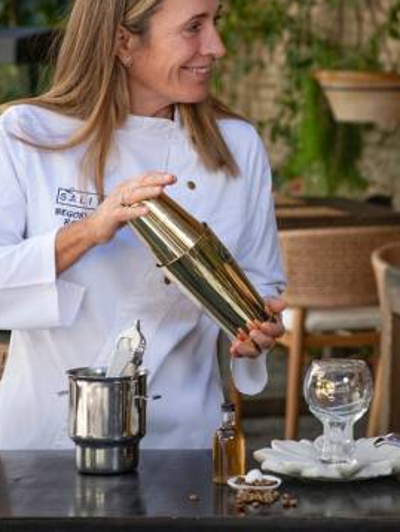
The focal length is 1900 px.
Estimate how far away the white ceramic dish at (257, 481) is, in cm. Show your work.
Opposite edges: (226, 481), (282, 481)
Physical size ≈ 7.8 cm
Size in the image = 282 - 226 = 56 px
Distance = focal length · physical size / size in the image = 1900 · 7.8 / 56 = 264.6 cm
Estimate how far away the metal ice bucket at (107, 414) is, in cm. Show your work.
Opposite edges: (101, 369), (101, 475)
Physical size ≈ 15.5 cm
Size in the image = 475 - 369 = 106 px
Distance = focal length · physical size / size in the image = 1900 · 15.5 / 106 = 277.8 cm
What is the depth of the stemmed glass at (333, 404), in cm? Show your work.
Opposite edges: (337, 358), (337, 464)
Physical size ≈ 15.3 cm
Size in the image = 464 - 358 = 106 px
Distance = focal length · physical size / size in the image = 1900 · 15.3 / 106 = 274.2 cm
